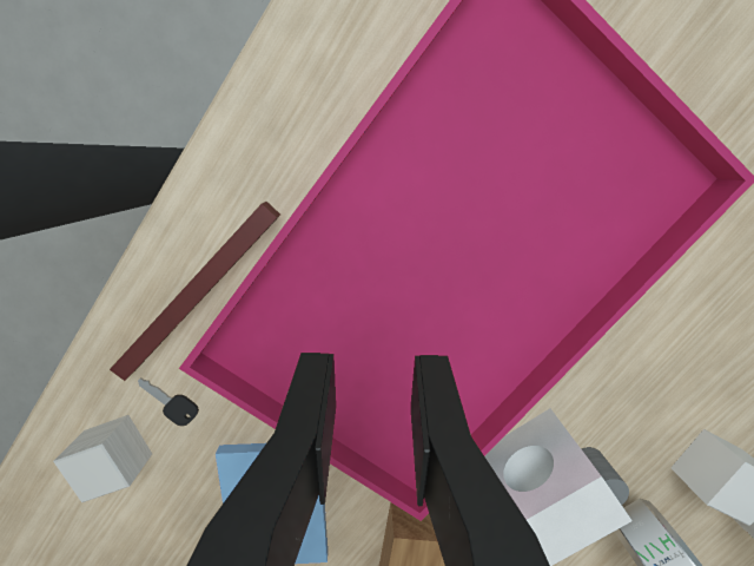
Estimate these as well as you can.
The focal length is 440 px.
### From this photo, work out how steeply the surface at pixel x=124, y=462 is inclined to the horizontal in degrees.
~90 deg

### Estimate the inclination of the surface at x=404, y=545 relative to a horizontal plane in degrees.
~1 deg

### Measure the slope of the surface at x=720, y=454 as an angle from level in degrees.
~90 deg

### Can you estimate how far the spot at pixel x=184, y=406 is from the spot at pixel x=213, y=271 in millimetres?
~110mm

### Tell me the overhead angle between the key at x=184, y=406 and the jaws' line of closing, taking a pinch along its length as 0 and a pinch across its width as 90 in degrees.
~44 deg

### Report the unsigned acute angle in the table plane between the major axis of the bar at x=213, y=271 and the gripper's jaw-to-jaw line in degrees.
~46 deg

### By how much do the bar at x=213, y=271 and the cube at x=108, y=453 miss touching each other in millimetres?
~36mm

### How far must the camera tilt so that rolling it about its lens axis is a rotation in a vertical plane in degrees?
~74 deg

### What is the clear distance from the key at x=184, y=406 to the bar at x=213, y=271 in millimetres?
~6mm

